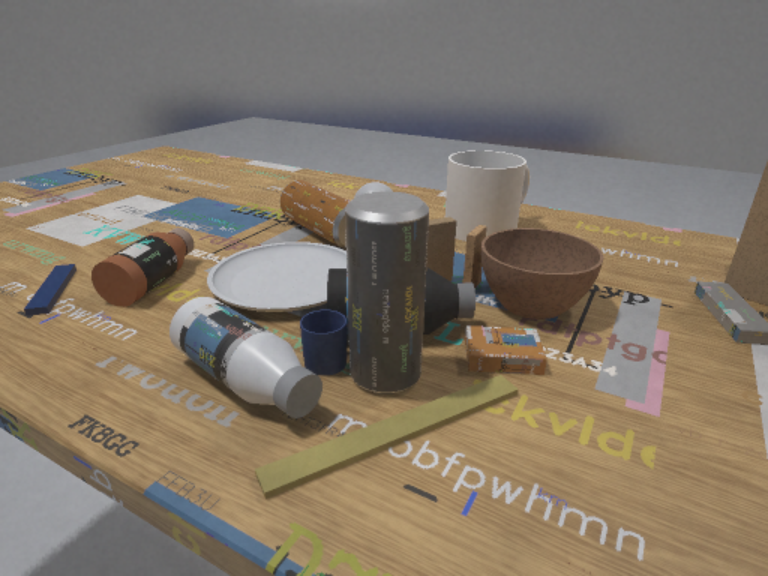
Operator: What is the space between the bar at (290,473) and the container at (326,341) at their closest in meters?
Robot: 0.065
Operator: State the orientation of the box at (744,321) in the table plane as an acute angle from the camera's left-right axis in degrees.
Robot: 82
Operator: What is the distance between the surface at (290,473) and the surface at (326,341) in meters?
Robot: 0.101
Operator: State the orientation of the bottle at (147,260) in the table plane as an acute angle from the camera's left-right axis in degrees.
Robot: 77
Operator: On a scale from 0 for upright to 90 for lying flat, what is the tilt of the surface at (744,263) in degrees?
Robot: 0
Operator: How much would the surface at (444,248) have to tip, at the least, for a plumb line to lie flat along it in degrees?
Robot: 0
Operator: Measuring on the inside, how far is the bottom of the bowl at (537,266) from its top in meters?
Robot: 0.051
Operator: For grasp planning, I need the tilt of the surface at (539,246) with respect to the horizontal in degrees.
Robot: 77
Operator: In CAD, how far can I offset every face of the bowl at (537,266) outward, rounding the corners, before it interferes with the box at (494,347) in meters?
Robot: 0.027
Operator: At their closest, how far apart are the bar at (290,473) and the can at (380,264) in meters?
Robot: 0.020
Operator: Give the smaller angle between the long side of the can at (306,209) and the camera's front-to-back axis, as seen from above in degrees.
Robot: 38
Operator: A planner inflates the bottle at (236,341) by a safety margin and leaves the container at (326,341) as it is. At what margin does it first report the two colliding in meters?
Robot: 0.014
